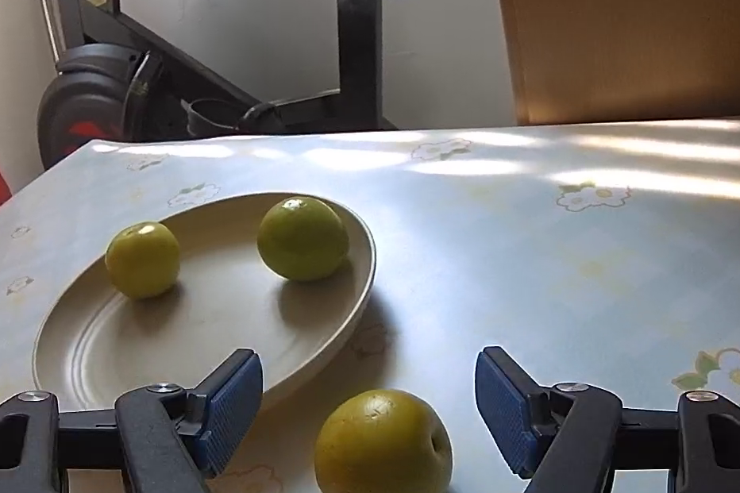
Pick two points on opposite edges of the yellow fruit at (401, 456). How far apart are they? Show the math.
Real size ≈ 4.6 cm
Opposite edges: (314, 456), (452, 456)
Apparent size = 452 - 314 = 138 px
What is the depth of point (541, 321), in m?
0.265
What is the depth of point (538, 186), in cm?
37.0
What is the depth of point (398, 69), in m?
1.167
